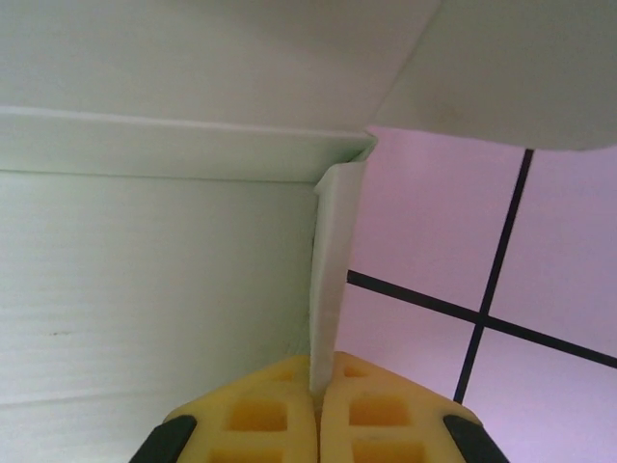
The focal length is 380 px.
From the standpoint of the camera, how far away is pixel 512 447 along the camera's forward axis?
13.0 centimetres

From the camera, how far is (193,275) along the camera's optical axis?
0.334 feet

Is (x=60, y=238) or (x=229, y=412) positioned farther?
(x=60, y=238)

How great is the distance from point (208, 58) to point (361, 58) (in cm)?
4.3

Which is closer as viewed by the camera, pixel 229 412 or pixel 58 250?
pixel 229 412

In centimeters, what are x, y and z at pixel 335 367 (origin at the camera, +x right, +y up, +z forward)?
(0.6, -2.8, 8.2)

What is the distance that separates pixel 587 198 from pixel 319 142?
4.05 inches

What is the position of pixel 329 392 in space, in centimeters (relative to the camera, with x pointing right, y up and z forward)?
(0.4, -2.9, 7.2)

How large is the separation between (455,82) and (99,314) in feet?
0.407

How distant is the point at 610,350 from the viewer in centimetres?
14.1

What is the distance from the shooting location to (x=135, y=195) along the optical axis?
0.324ft

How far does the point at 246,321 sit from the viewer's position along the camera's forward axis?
105 mm

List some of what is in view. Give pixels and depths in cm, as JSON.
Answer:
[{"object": "thin upright wall", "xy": [329, 260], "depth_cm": 9.7}]

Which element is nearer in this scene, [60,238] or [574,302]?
[60,238]

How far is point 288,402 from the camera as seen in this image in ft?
0.226

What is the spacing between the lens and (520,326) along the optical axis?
0.130 m

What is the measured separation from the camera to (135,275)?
9.9 centimetres

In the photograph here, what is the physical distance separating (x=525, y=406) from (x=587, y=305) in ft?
0.142
